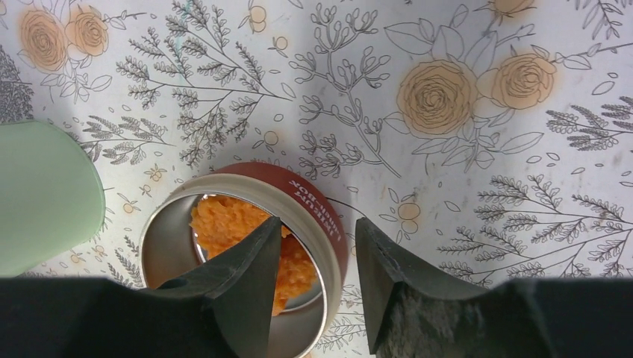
How much left-right adjustment before the fingers are lined up with the food? Answer in a sentence.

I'd say 4.8 centimeters to the left.

Could you work out how far sideways the hand needs to shift to line up with the cream-lidded bowl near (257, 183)? Answer in a sentence.

It's 2.9 centimeters to the left.

how far forward along the approach axis is the cream-lidded bowl relative to the finger tips
Tell me briefly.

Looks like 1.9 centimeters.

How far past the fingertips, in the pointing direction, is the food? Tell me briefly.

About 1.4 centimeters along the axis.

